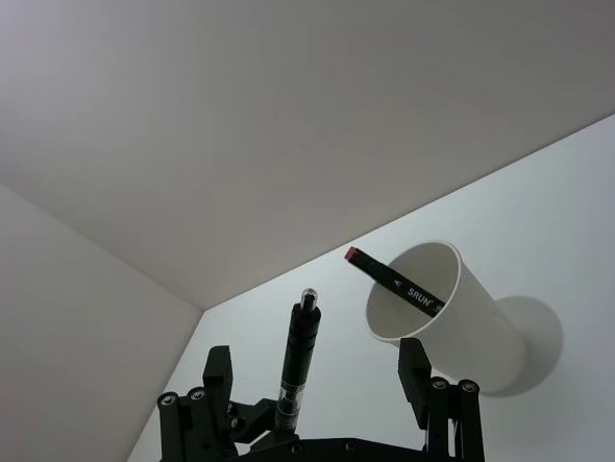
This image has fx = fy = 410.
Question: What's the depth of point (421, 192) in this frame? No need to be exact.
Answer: 57 cm.

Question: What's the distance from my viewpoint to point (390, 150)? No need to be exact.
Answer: 53 cm, roughly.

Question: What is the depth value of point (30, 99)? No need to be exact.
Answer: That's 63 cm.

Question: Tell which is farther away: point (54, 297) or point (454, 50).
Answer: Point (54, 297), by depth.

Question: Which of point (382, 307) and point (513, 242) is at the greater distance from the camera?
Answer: Probably point (513, 242).

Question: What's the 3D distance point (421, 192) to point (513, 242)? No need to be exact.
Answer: I get 17 cm.

